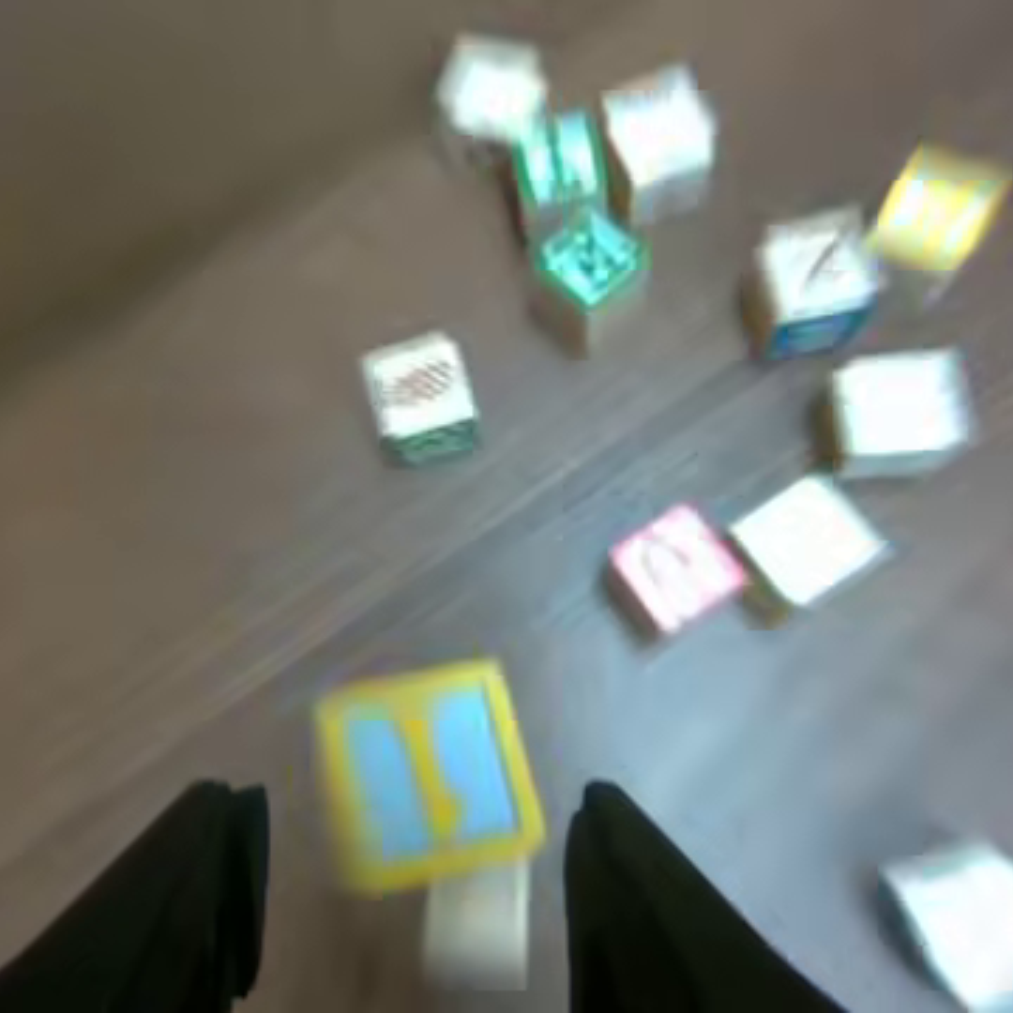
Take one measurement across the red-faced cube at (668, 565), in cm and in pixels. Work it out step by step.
Real size ~ 3.4 cm
Endpoints: (644, 527), (700, 615)
Apparent size = sqrt((700 - 644)**2 + (615 - 527)**2) = 104 px
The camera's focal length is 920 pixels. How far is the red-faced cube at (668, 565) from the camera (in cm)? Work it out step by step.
Distance from the camera = focal length * real size / apparent size = 920 * 3.4 / 104 = 30.1 cm
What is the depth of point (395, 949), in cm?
30.3
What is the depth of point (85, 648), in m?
0.352
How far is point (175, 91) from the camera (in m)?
0.312
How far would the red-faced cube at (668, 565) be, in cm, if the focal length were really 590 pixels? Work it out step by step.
Distance from the camera = focal length * real size / apparent size = 590 * 3.4 / 104 = 19.3 cm
